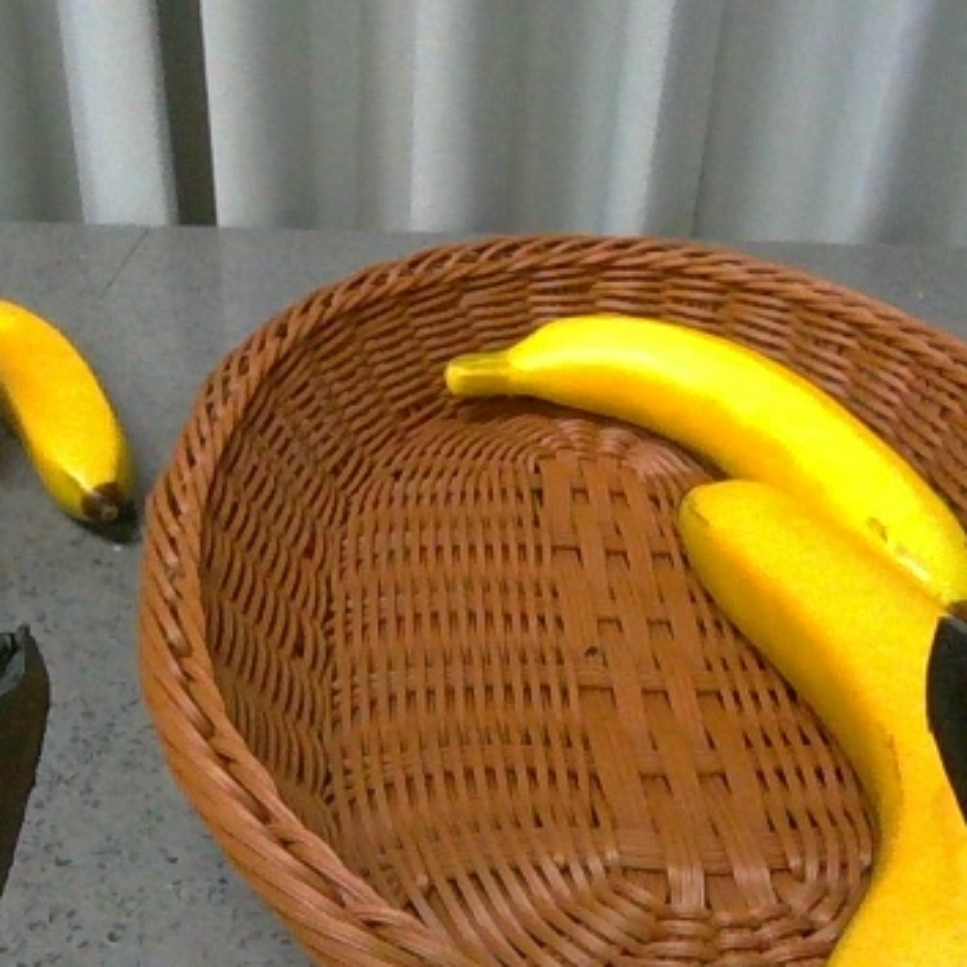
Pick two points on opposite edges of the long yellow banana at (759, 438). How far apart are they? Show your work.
Actual size: about 15.8 cm
Edge pixels: (525, 338), (958, 524)
Size in pixels = sqrt((958 - 525)^2 + (524 - 338)^2) = 471 px
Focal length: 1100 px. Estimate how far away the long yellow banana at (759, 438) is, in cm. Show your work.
Distance = focal length * actual size / size in pixels = 1100 * 15.8 / 471 = 36.9 cm
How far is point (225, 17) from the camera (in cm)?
57.8
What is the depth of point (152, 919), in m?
0.248
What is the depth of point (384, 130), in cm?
63.6
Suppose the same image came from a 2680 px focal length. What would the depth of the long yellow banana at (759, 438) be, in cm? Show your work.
Distance = focal length * actual size / size in pixels = 2680 * 15.8 / 471 = 89.9 cm
